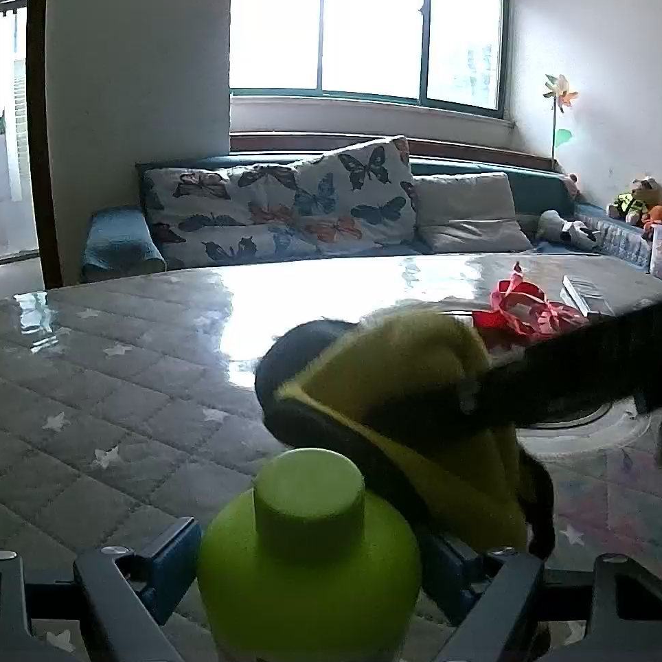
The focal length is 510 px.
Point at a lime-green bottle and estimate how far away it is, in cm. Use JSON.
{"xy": [307, 580], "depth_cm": 10.4}
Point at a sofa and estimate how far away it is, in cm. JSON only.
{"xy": [306, 162], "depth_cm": 188.0}
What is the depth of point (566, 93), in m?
2.266
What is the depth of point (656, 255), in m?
1.905
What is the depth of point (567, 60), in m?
2.222
